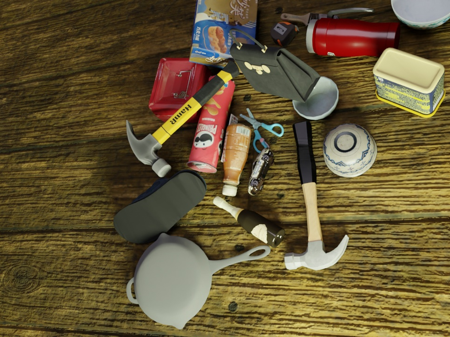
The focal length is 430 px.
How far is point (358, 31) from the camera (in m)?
0.936
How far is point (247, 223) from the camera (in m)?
0.925
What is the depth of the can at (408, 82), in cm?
88.6
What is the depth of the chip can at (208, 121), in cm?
105.0
